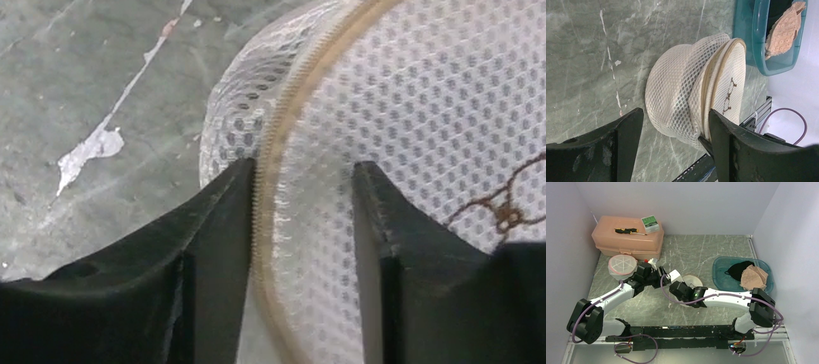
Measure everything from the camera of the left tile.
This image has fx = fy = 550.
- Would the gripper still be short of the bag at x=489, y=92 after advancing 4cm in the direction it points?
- no
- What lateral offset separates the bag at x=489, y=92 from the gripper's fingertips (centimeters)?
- My estimate is 5.2cm right.
